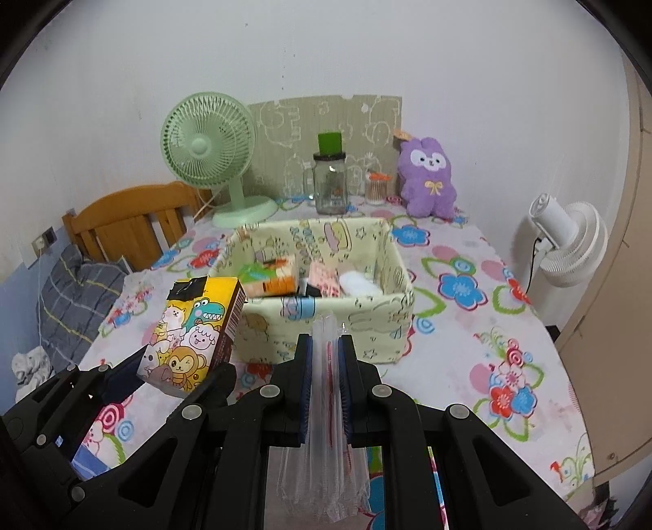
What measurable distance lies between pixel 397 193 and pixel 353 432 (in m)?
0.686

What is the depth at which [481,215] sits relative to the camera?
0.660 metres

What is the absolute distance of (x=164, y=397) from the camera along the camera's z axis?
22.4cm

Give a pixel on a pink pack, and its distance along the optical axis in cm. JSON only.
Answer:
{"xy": [324, 283], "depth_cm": 29.1}

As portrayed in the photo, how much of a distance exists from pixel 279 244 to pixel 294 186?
40.5cm

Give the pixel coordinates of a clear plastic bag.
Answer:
(324, 440)

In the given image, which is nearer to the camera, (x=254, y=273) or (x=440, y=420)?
(x=440, y=420)

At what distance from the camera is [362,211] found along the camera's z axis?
0.573m

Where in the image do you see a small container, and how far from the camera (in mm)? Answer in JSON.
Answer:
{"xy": [376, 188], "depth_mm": 575}

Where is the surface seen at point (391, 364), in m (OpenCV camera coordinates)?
(0.072, 0.091, 0.252)

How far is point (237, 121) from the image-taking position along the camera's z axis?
15.23 inches

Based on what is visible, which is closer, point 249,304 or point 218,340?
point 218,340

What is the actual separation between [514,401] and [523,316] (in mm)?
147

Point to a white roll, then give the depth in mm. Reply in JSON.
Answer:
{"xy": [361, 283], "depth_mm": 286}

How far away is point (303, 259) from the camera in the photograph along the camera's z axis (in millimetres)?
341

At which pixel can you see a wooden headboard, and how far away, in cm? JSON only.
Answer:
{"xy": [131, 220], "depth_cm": 72.7}

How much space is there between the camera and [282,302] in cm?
19.7

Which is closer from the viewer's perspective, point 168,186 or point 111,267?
point 168,186

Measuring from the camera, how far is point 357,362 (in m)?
0.096

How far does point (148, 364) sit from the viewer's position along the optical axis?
0.109 meters

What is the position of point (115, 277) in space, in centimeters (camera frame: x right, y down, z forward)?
(-81.8, -0.7, 73.3)

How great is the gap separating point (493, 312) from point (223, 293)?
0.338 metres

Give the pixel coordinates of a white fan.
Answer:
(571, 245)
